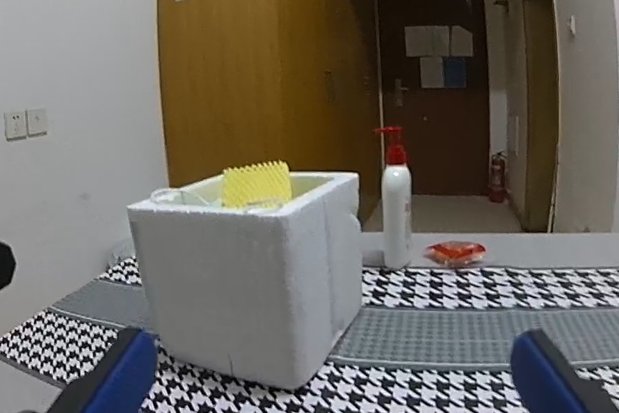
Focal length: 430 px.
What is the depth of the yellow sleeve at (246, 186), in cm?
45.5
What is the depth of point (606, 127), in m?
1.361
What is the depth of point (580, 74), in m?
1.611
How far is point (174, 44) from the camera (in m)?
1.689
